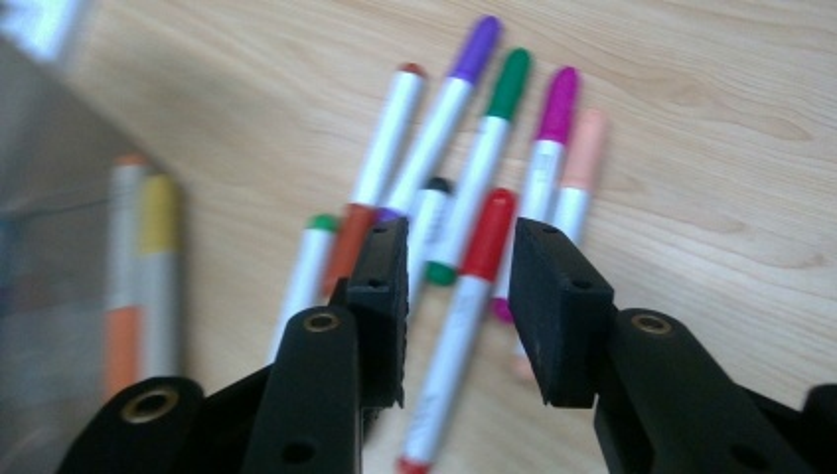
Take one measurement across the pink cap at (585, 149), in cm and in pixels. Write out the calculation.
Real size ≈ 1.5 cm
Opposite edges: (569, 146), (600, 153)
Size in the image = √((600 − 569)² + (153 − 146)²) = 32 px
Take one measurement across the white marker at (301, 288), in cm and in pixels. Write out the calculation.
Real size ≈ 1.5 cm
Opposite edges: (289, 285), (319, 294)
Size in the image = √((319 − 289)² + (294 − 285)²) = 31 px
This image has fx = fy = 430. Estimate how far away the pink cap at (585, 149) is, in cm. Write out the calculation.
Depth = focal length × real size ÷ size in the image = 430 × 1.5 ÷ 32 = 20.2 cm
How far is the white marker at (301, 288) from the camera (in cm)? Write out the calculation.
Depth = focal length × real size ÷ size in the image = 430 × 1.5 ÷ 31 = 20.8 cm
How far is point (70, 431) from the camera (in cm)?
21.8
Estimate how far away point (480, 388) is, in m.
0.196
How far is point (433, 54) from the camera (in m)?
0.254
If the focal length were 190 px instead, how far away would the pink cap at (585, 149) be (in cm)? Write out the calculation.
Depth = focal length × real size ÷ size in the image = 190 × 1.5 ÷ 32 = 8.9 cm
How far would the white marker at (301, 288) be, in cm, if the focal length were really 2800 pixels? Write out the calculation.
Depth = focal length × real size ÷ size in the image = 2800 × 1.5 ÷ 31 = 135.5 cm
